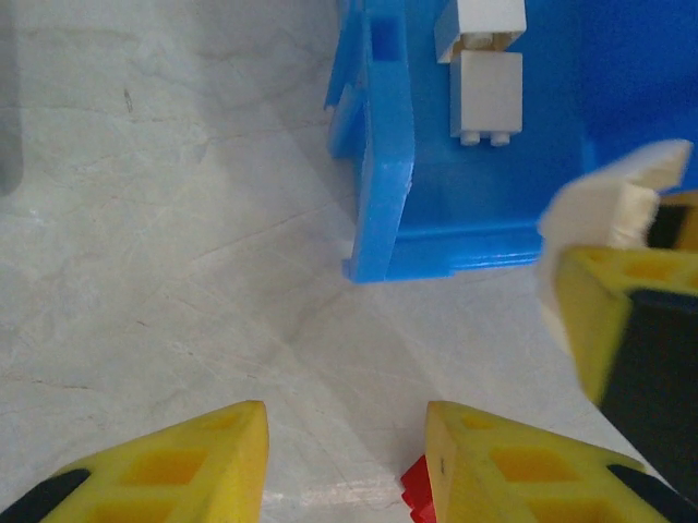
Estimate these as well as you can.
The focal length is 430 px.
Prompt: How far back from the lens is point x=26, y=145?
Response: 19.9cm.

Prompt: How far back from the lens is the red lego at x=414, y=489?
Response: 21.2cm.

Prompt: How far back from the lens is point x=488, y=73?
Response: 20.6cm.

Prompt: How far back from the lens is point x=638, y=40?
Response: 19.1cm.

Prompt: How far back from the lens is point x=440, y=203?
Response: 22.2cm.

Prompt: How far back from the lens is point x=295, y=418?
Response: 21.8cm.

